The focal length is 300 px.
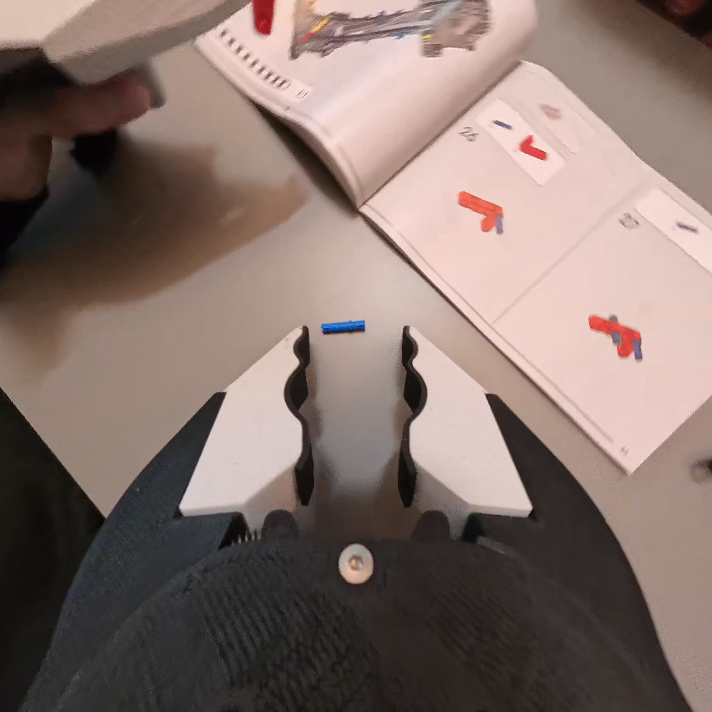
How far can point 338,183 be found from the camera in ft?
0.578

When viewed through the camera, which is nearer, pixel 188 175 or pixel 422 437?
pixel 422 437

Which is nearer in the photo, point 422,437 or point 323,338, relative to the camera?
point 422,437

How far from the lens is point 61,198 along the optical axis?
7.44 inches

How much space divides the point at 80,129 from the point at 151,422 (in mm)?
140

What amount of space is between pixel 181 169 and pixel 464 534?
0.772 feet

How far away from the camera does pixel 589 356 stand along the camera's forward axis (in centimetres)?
15.4

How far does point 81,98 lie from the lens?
0.114m

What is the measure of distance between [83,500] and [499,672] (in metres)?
0.224

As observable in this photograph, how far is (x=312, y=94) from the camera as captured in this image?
0.162m

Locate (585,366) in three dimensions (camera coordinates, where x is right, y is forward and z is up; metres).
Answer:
(0.119, 0.154, -0.005)

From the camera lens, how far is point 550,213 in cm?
16.2

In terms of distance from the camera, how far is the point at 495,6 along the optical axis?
0.148 metres

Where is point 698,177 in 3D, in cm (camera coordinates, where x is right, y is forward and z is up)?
(18.2, 15.9, 9.5)

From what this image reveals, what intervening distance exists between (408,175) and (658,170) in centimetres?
13.3

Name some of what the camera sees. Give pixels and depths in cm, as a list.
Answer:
- booklet [520,250]: 16.2 cm
- small blue pin [343,327]: 16.4 cm

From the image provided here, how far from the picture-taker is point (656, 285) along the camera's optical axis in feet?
0.509

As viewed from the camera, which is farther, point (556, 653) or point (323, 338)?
point (323, 338)
